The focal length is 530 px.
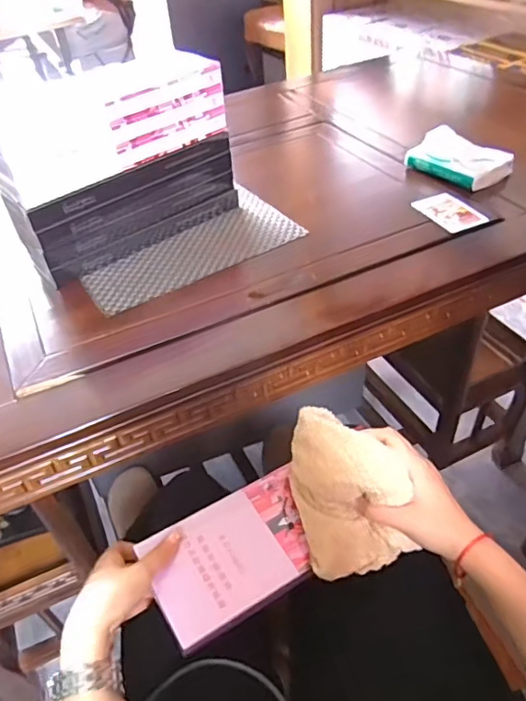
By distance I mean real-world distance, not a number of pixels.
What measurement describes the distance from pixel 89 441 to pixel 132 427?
45mm

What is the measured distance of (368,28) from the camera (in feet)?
6.942

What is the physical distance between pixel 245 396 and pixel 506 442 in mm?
876

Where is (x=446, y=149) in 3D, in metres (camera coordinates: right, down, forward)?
(0.257, -0.281, 0.761)

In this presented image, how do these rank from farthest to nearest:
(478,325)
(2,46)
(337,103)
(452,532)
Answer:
1. (337,103)
2. (2,46)
3. (478,325)
4. (452,532)

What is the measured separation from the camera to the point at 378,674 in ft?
1.627

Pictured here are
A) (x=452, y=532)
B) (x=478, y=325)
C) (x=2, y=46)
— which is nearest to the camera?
(x=452, y=532)

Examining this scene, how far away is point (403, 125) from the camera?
87.60 inches

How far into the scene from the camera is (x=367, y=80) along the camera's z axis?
227.0 cm

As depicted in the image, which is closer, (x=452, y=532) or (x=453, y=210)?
(x=452, y=532)

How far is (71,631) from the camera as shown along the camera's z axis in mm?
387

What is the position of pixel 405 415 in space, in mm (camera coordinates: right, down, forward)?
(310, 142, 1171)

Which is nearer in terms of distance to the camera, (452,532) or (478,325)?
(452,532)

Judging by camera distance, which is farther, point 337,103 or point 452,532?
point 337,103

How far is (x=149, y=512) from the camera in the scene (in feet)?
2.049

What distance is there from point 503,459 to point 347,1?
2099 millimetres

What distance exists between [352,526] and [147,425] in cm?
22.8

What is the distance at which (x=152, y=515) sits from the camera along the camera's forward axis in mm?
623

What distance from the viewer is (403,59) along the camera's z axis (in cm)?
206.5

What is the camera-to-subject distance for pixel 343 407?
1.254m

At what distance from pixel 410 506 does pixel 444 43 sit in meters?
2.029

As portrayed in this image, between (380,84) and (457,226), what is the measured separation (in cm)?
179.2

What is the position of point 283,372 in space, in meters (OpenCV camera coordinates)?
(0.023, 0.024, 0.592)
